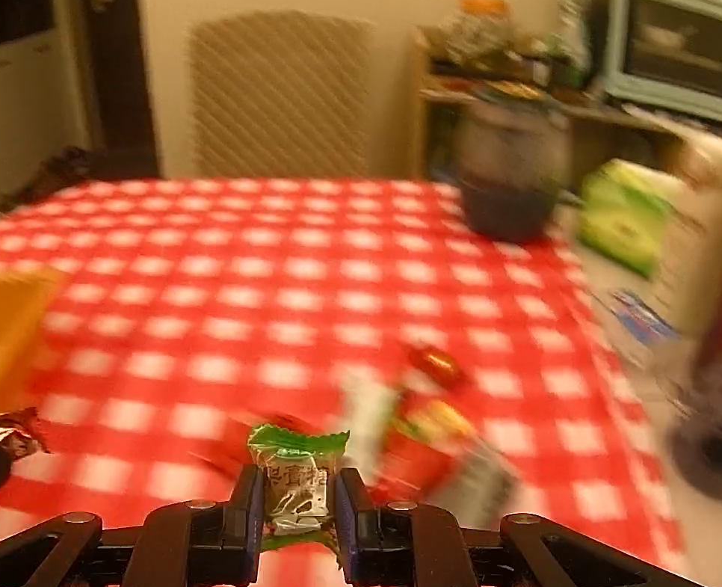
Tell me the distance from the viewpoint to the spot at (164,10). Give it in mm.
The depth is 1348 millimeters.
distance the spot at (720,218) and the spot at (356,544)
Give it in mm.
Roughly 482 millimeters in a straight line.
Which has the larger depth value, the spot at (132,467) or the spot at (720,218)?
I think the spot at (720,218).
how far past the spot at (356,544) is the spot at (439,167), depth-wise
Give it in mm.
Approximately 1158 millimeters.
